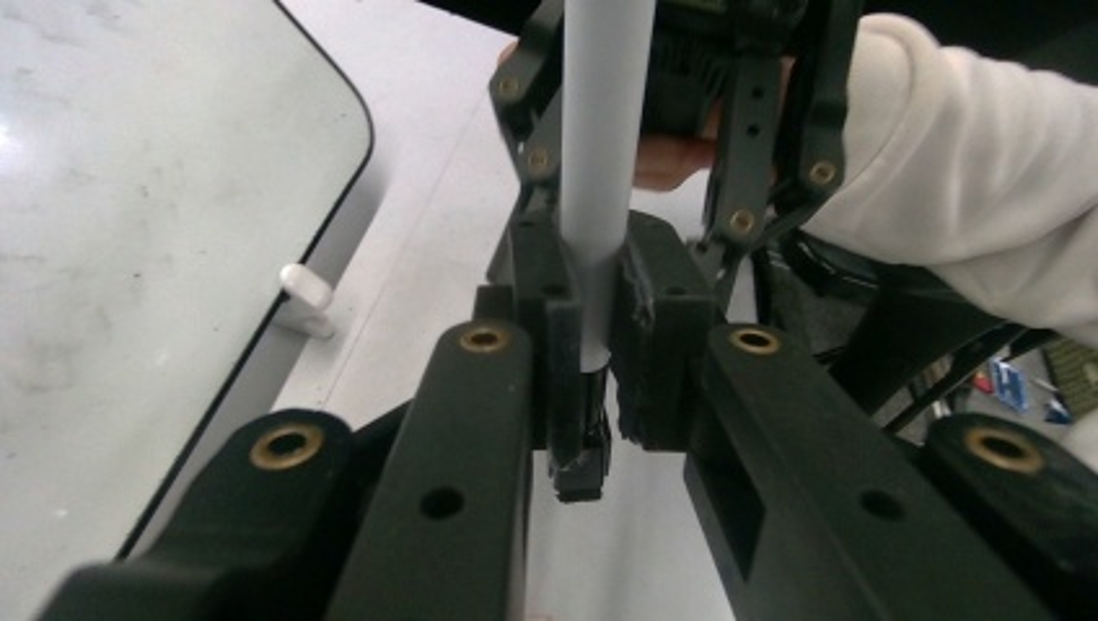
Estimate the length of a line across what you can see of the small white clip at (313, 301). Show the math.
Real size ≈ 1.7 cm
Edges: (286, 301), (330, 301)
Size in the image = 330 - 286 = 44 px
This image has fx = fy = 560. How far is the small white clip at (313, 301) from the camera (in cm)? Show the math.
Depth = focal length × real size / size in the image = 560 × 1.7 / 44 = 21.6 cm
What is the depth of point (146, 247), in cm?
18.3
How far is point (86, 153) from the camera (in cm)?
17.5
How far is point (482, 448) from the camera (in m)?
0.061
